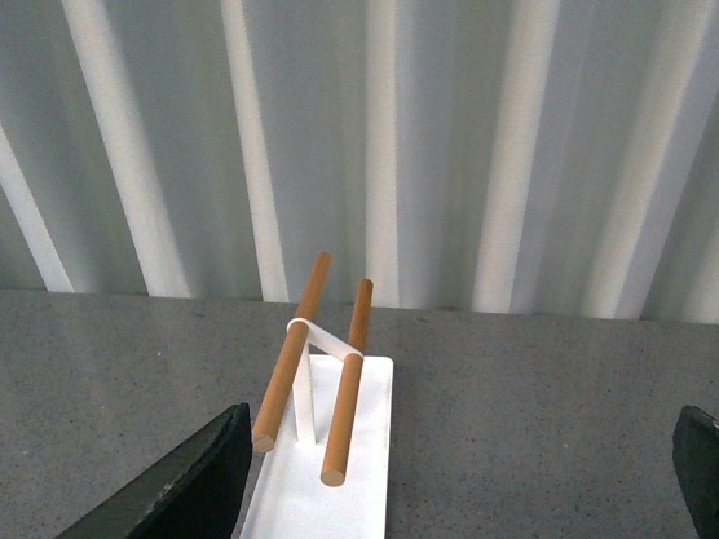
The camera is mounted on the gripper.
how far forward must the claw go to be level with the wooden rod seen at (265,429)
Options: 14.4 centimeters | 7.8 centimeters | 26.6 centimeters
14.4 centimeters
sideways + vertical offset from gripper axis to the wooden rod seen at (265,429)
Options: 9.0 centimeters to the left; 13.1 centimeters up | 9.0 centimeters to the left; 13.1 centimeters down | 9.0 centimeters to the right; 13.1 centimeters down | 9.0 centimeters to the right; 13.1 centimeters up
9.0 centimeters to the left; 13.1 centimeters down
